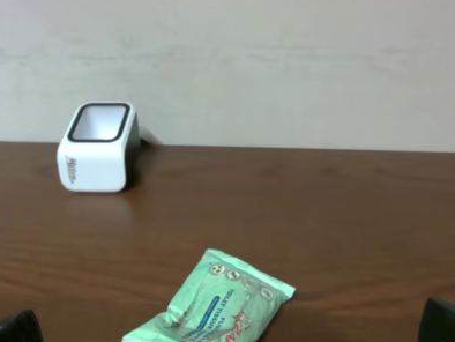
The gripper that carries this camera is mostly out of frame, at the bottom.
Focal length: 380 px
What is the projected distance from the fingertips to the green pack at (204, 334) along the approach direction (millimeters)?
124 millimeters
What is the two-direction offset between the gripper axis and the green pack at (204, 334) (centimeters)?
left by 1.3 centimeters, down by 11.9 centimeters
